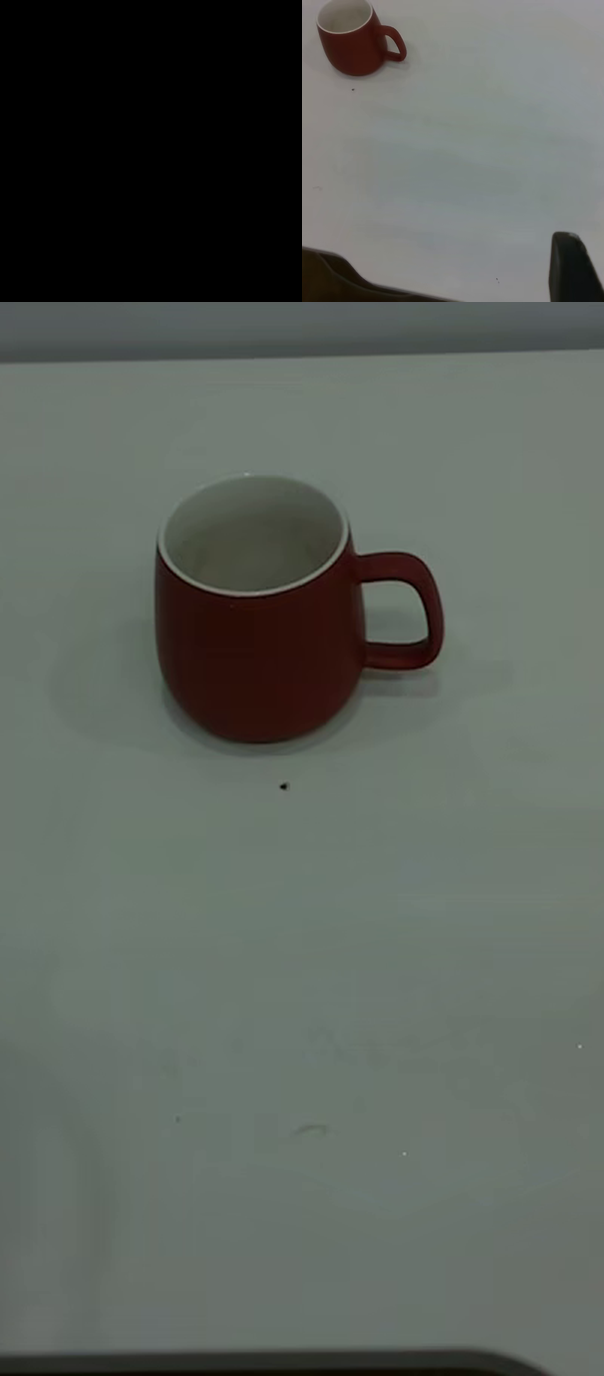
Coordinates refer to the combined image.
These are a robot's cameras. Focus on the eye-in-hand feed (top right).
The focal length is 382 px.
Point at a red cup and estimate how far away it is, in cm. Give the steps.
Pixel: (351, 38)
Edge pixels: (323, 48), (381, 24)
Apparent size = √((381 − 323)² + (48 − 24)²) = 63 px
True size ≈ 9.0 cm
Depth = focal length × true size ÷ apparent size = 382 × 9.0 ÷ 63 = 54.6 cm
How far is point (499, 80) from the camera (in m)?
0.586
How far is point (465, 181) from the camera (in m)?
0.506
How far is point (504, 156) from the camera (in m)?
0.522
